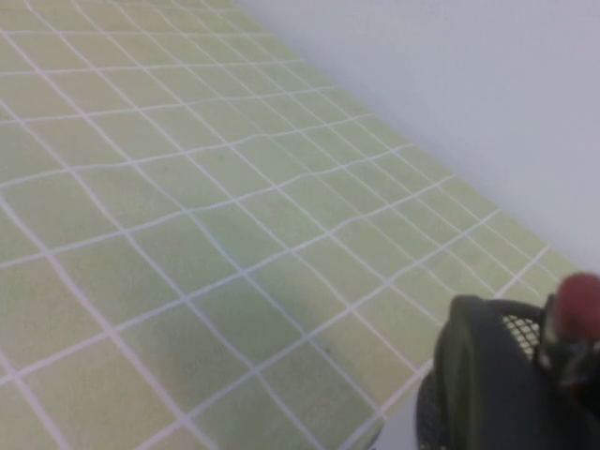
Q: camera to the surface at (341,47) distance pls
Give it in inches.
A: Approximately 21.8 inches.
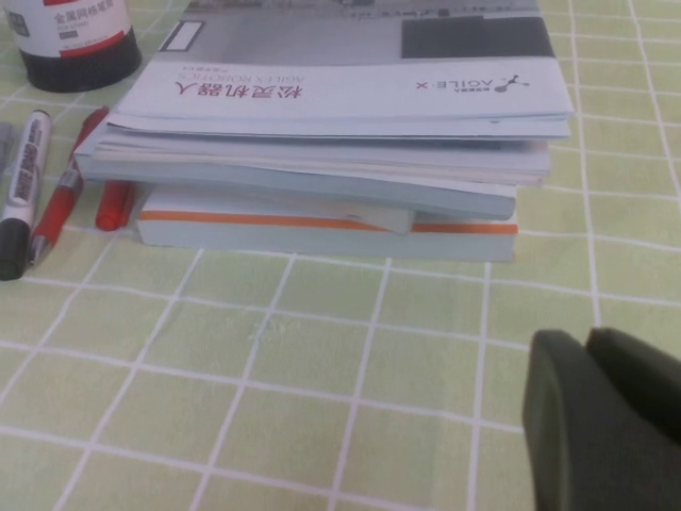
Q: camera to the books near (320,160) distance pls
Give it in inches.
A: Approximately 11.5 inches.
